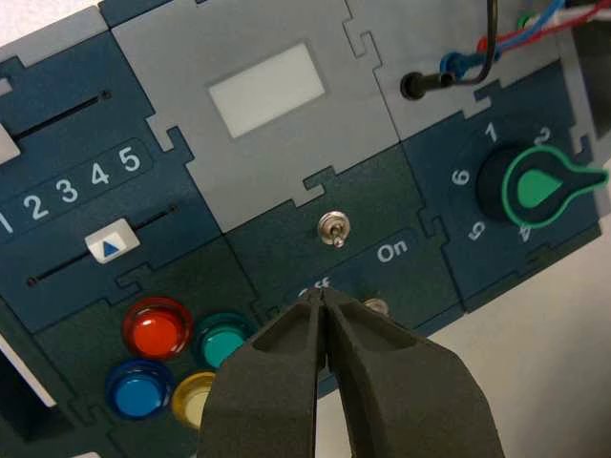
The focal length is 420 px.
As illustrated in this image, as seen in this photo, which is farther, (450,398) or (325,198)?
(325,198)

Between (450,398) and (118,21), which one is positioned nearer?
(450,398)

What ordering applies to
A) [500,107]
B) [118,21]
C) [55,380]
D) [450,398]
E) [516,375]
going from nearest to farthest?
[450,398] < [118,21] < [55,380] < [500,107] < [516,375]

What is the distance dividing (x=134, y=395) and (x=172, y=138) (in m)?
0.122

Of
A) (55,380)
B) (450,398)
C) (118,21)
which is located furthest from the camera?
(55,380)

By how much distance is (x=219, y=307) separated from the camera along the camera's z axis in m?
0.204

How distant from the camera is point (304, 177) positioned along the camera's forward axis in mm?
201

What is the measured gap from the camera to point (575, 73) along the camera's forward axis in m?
0.225

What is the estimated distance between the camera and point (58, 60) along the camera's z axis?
164 millimetres

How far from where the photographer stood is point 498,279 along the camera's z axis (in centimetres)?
24.1

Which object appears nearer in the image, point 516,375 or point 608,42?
point 608,42

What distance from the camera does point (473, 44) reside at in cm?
20.7

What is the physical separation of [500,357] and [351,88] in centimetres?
27.5

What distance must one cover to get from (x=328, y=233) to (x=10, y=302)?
0.489ft

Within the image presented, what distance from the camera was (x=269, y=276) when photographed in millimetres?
207

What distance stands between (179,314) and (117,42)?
0.403 ft

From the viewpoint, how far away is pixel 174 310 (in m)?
0.195

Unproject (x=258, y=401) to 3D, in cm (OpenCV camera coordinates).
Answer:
(-0.8, 3.0, 7.1)

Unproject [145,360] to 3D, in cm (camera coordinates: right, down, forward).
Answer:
(-7.8, 6.4, 19.9)

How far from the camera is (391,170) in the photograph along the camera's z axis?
21.1 cm

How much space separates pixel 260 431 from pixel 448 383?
0.113 feet

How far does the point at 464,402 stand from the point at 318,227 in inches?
5.56

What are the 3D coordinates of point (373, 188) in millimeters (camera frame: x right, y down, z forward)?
(34, -21, 211)
